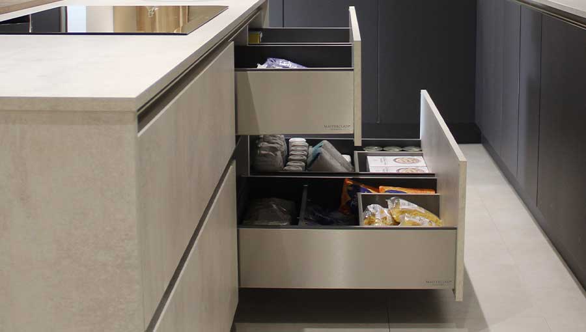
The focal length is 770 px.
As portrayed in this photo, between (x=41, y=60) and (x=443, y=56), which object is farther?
(x=443, y=56)

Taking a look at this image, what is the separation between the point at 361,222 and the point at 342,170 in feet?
2.21

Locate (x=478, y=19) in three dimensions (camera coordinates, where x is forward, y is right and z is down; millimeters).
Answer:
(4504, 1080, -852)

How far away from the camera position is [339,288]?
85.4 inches

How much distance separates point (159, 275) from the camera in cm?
110

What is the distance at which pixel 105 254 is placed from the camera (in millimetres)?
959

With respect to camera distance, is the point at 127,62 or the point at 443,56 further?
the point at 443,56

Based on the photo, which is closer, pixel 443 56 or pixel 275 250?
pixel 275 250

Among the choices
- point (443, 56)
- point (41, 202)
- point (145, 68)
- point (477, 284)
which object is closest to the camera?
point (41, 202)

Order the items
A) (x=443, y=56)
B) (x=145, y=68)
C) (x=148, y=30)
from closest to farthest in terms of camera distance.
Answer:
(x=145, y=68) < (x=148, y=30) < (x=443, y=56)

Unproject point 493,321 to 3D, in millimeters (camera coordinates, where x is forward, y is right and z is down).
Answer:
(2273, 591, 459)

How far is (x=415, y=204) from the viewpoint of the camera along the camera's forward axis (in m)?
2.39

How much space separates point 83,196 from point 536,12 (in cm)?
249

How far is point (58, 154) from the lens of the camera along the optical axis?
0.92 meters

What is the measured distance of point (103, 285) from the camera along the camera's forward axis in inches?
38.1

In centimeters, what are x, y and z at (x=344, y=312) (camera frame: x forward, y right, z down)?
(235, 16, 45)

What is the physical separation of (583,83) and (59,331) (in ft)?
6.25

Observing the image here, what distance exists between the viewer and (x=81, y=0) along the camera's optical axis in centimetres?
237

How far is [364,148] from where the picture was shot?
124 inches

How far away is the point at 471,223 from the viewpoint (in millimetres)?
3133

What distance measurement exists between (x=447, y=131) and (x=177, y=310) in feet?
4.51

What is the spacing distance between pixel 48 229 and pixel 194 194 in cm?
45

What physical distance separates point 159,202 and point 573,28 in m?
1.83
